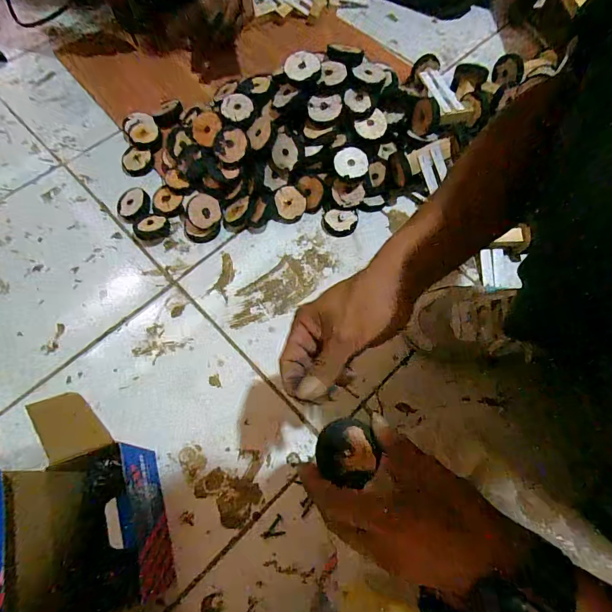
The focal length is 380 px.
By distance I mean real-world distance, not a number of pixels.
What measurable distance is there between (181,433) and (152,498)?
87 millimetres

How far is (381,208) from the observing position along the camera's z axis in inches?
23.07

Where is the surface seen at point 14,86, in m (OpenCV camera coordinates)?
(-0.528, -0.398, 0.692)

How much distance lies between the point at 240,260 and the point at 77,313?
0.762ft

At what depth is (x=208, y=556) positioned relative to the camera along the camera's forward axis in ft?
1.338

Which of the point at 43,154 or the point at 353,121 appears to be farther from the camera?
the point at 43,154

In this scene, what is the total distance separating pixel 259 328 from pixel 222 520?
227mm

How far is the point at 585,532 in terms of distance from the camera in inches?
12.02

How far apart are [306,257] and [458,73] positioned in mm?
397

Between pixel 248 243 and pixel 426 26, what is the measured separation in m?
0.597

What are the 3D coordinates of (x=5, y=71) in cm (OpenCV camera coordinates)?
(-55.5, -43.3, 70.6)

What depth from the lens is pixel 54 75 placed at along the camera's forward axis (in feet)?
2.322

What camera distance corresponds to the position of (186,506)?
0.426 metres

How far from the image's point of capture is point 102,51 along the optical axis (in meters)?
0.723

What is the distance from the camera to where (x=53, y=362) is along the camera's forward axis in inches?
19.31

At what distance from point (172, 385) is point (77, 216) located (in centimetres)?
31.0

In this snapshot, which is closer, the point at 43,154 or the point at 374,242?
the point at 374,242

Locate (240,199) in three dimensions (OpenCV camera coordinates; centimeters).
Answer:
(-9.7, -15.7, 56.3)

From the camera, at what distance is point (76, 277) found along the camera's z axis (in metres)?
0.541

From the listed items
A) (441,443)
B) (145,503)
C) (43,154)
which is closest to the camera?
(145,503)

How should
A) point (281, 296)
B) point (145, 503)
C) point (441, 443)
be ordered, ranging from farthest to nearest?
1. point (281, 296)
2. point (441, 443)
3. point (145, 503)

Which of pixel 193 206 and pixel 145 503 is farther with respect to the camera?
pixel 193 206

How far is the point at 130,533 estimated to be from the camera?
0.351 m
